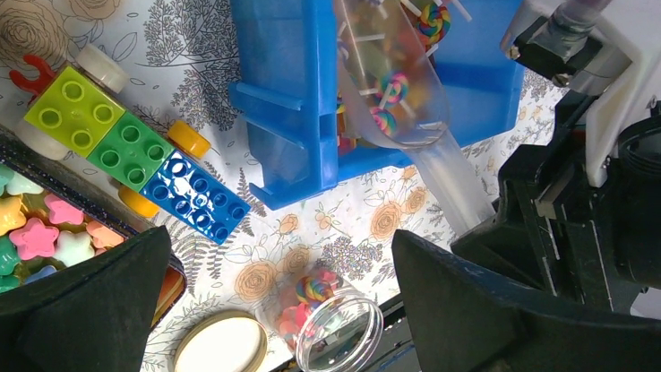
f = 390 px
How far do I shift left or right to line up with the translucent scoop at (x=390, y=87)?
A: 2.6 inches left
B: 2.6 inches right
B
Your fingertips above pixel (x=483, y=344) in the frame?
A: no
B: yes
B
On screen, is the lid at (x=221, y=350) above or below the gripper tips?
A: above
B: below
B
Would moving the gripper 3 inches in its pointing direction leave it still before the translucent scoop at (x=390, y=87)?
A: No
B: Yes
B
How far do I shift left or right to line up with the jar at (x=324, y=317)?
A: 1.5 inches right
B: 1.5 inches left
A
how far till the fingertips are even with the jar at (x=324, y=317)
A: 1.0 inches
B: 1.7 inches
B
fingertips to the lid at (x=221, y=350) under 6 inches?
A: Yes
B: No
B
